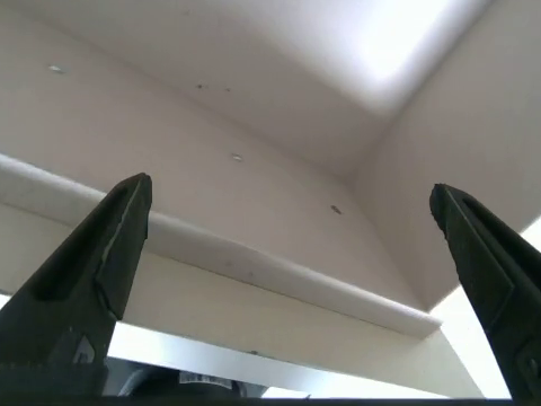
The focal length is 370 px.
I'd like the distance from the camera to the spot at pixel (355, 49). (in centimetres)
23.7

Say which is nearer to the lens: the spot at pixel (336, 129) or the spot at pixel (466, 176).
spot at pixel (466, 176)

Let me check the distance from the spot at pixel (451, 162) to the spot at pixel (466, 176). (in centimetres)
1.4

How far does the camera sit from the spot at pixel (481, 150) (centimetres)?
19.3

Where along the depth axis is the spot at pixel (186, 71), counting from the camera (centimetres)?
22.8

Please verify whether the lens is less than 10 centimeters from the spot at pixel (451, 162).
no

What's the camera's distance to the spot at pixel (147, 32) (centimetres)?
21.3

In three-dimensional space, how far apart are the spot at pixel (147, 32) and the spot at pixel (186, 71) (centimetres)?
3.1

